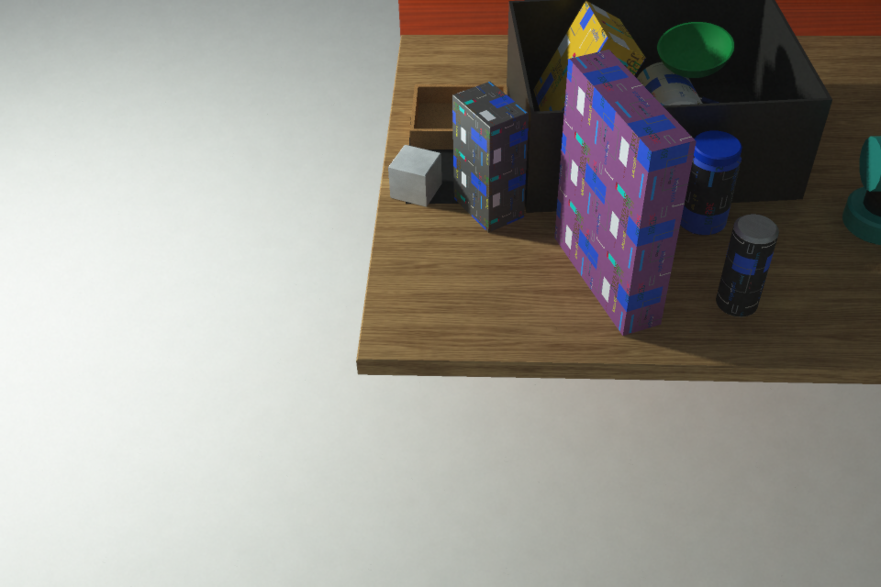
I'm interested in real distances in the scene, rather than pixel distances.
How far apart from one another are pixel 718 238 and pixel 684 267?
80 mm

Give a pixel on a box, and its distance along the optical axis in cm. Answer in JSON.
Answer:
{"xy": [489, 155], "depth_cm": 130.7}

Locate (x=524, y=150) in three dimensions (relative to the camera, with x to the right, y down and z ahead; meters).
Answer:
(0.113, -0.191, 1.339)

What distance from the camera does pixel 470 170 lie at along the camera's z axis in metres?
1.373

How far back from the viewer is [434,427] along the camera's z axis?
2.050 meters

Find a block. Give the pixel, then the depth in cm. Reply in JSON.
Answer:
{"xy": [415, 175], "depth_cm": 141.2}

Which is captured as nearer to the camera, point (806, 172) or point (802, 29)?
point (806, 172)

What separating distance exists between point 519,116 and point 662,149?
0.917 ft

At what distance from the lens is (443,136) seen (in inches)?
60.07

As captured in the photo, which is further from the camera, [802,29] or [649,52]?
[802,29]

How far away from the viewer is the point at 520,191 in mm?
1385

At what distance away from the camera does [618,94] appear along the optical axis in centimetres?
113.4

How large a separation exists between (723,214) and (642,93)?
11.85 inches

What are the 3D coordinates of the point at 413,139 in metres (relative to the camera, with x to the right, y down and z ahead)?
(-0.042, -0.236, 1.533)

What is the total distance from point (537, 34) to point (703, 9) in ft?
0.848

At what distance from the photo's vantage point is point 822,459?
6.469 feet

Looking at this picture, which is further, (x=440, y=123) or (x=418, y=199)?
(x=440, y=123)

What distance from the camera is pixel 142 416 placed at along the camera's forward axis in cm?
208.8

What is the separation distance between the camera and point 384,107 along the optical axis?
2869mm
